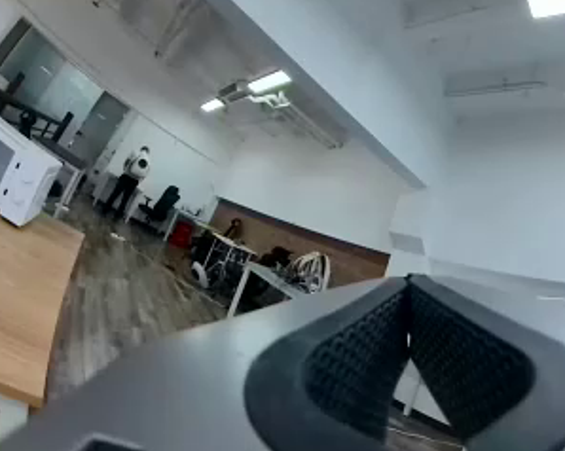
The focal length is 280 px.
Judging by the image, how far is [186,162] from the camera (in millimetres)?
6854

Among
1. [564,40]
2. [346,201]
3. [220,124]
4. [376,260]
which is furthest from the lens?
[220,124]

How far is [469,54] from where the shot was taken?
1.912 meters

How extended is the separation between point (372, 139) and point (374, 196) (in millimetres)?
1441

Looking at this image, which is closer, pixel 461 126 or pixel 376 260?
pixel 461 126

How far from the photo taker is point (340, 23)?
5.557 feet

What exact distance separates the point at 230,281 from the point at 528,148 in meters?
4.425

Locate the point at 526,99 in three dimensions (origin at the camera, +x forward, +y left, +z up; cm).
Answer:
(180.7, -220.4, 107.9)

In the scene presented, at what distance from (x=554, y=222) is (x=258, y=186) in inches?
196.94

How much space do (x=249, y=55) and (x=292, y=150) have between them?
1.880m

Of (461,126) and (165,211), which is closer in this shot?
(461,126)

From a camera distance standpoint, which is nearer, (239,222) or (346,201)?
(346,201)

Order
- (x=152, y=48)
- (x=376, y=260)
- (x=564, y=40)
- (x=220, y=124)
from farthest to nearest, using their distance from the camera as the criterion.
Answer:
(x=220, y=124)
(x=152, y=48)
(x=376, y=260)
(x=564, y=40)

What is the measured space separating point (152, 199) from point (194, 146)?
4.852ft

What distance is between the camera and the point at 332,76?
1767 mm

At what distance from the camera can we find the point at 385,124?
211.5cm

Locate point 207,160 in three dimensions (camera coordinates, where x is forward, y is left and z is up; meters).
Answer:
(7.047, 1.806, 1.460)

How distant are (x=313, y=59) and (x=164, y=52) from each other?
17.448 ft

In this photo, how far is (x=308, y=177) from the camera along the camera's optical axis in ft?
15.323

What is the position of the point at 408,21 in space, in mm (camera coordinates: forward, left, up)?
(1908, -996, 1771)

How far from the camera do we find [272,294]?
4529 millimetres

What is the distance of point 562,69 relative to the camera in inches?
54.59

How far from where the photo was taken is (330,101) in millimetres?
1871
